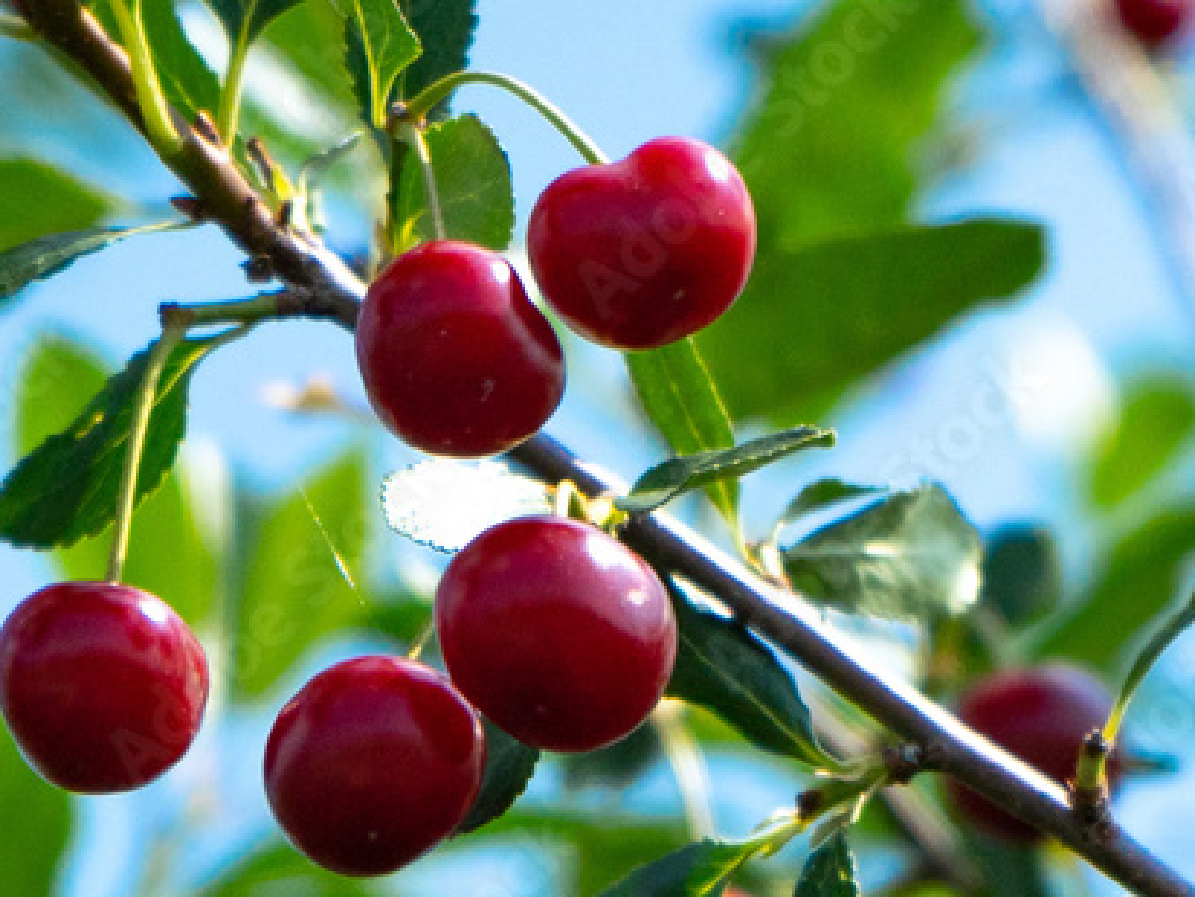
What's the red cherry at <555, 631>'s width in cm?
~1.8 cm.
How far off is the red cherry at <555, 631> from whoever took this picture in cm?
~28.0 cm.
Looking at the picture, what's the actual width of the cherry stem at <517, 94> in cm?
~0.1 cm.
Based on this photo, what's the distance between the cherry stem at <517, 94> and the red cherry at <555, 631> in cm?
~4.9 cm.
